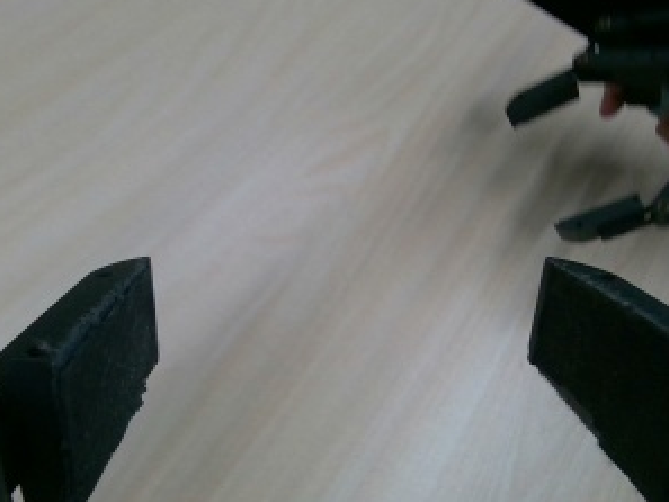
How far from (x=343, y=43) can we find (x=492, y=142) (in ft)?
0.41

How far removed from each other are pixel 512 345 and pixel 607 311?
0.20 metres

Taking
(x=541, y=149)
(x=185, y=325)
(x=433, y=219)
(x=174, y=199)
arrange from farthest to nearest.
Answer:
1. (x=541, y=149)
2. (x=433, y=219)
3. (x=174, y=199)
4. (x=185, y=325)

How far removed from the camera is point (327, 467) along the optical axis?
223 millimetres

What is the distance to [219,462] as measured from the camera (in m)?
0.21

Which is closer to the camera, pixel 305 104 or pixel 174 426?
pixel 174 426

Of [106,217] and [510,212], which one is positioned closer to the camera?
[106,217]

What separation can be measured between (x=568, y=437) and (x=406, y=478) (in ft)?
0.30

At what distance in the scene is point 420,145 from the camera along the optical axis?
323mm

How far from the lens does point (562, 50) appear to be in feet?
1.31

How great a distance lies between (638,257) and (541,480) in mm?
163

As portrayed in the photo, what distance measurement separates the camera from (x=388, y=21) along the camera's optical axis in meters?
0.37

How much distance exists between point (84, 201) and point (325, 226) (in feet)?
0.43

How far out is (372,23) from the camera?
1.193 feet

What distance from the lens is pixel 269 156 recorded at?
0.951 ft

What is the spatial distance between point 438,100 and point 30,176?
0.26 meters

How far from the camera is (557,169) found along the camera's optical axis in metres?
0.34

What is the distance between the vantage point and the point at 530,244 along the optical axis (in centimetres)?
30.9

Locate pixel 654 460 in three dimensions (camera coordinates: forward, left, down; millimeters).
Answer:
(72, -46, 30)

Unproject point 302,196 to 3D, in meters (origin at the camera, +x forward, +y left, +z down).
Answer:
(0.283, 0.019, -0.031)

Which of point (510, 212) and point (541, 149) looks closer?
point (510, 212)

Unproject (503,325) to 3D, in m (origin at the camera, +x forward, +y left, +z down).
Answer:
(0.278, -0.093, 0.041)

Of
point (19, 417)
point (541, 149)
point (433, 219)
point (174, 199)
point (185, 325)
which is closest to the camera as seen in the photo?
point (19, 417)
